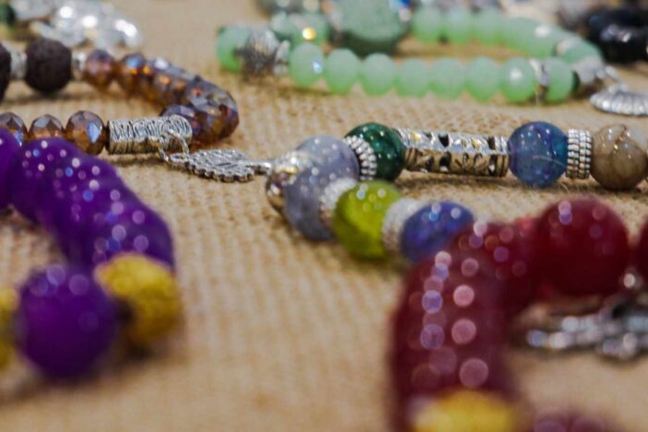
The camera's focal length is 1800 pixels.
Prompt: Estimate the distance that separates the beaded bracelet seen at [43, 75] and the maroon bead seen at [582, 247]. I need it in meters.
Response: 0.125

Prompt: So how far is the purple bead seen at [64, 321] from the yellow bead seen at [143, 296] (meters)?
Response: 0.011

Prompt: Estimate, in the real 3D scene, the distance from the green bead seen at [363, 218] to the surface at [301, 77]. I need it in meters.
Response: 0.092

